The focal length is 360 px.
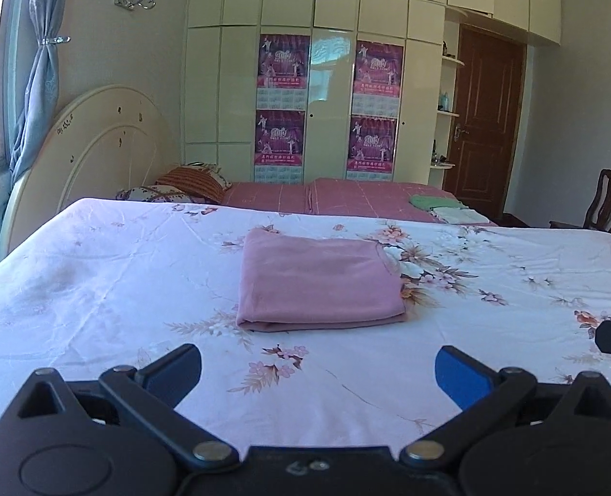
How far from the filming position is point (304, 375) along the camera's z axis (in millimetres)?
391

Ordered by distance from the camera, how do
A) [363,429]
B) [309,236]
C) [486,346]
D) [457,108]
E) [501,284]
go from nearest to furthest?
[363,429]
[486,346]
[501,284]
[309,236]
[457,108]

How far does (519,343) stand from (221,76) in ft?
8.977

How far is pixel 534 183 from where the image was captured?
312.8 cm

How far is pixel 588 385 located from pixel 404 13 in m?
3.088

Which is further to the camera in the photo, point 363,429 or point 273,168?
point 273,168

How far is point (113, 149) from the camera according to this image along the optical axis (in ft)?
4.868

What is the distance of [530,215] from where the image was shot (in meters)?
3.215

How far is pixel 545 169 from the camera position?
292.8 cm

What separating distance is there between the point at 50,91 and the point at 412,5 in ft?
8.729

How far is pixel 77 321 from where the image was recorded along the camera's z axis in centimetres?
42.8

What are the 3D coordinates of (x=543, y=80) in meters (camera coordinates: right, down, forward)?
(2.375, -1.746, 2.780)

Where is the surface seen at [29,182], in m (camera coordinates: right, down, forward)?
(-0.867, -0.215, 0.872)

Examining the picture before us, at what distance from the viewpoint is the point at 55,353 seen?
1.174 feet

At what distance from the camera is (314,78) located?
2.591 m

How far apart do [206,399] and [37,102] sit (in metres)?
1.081

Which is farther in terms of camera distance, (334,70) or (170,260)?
(334,70)

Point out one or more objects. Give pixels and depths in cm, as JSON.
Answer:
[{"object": "headboard", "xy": [102, 148], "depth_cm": 137.7}, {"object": "pink garment", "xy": [320, 281], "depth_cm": 53.7}, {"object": "floral bed sheet", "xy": [88, 283], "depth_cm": 51.8}]
